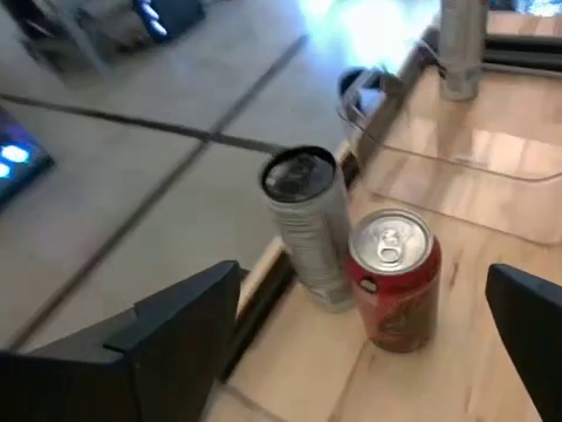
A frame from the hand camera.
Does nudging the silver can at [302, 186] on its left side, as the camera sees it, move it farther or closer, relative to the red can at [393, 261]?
closer
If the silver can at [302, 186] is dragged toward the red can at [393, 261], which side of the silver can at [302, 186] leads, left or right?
right
